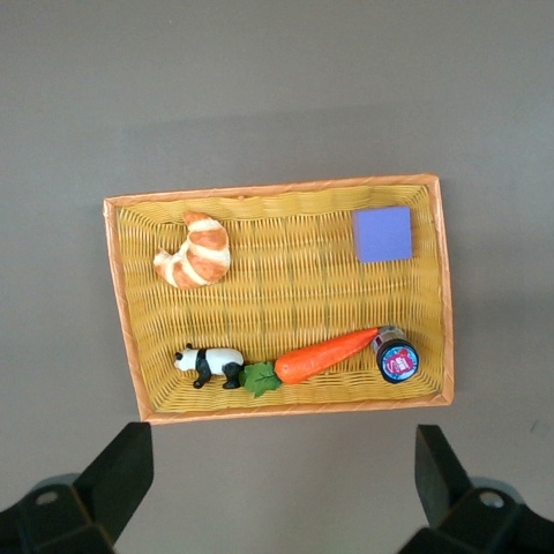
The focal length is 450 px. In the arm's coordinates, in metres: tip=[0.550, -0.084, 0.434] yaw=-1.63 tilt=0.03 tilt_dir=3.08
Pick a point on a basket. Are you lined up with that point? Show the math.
Basket: at (297, 289)
Where the gripper would land: (304, 291)
Gap right in the picture ≈ -0.009 m
Gap up in the picture ≈ 0.003 m
Picture right, in the arm's axes = (cos(yaw), sin(yaw)) = (cos(-1.63), sin(-1.63)) = (-0.059, -0.998)
Picture up, in the arm's axes = (-sin(yaw), cos(yaw)) = (0.998, -0.059)
Move = gap right * picture right + gap up * picture up = -0.009 * (-0.059, -0.998) + 0.003 * (0.998, -0.059) = (0.004, 0.009) m
Goal = tip + move = (0.550, -0.084) + (0.004, 0.009) = (0.554, -0.075) m
Distance to move = sqrt(0.004^2 + 0.009^2) = 0.010 m
Lined up (within 0.02 m)? 0.010 < 0.02, so yes
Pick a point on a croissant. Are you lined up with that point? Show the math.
Croissant: at (201, 260)
Where the gripper would land: (304, 291)
Gap right in the picture ≈ -0.123 m
Gap up in the picture ≈ 0.048 m
Picture right, in the arm's axes = (cos(yaw), sin(yaw)) = (cos(-1.63), sin(-1.63)) = (-0.059, -0.998)
Picture up, in the arm's axes = (-sin(yaw), cos(yaw)) = (0.998, -0.059)
Move = gap right * picture right + gap up * picture up = -0.123 * (-0.059, -0.998) + 0.048 * (0.998, -0.059) = (0.055, 0.120) m
Goal = tip + move = (0.550, -0.084) + (0.055, 0.120) = (0.605, 0.036) m
Distance to move = sqrt(0.055^2 + 0.120^2) = 0.132 m
Lined up (within 0.02 m)? 0.132 >= 0.02, so no
